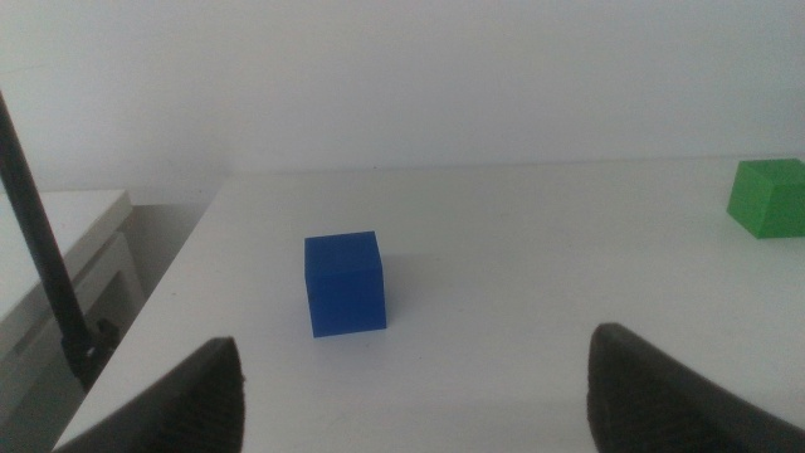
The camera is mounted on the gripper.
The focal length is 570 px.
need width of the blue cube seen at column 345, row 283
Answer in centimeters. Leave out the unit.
4.8
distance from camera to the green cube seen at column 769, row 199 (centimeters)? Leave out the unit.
45.5
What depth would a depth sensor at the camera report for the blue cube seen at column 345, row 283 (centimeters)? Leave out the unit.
36.1
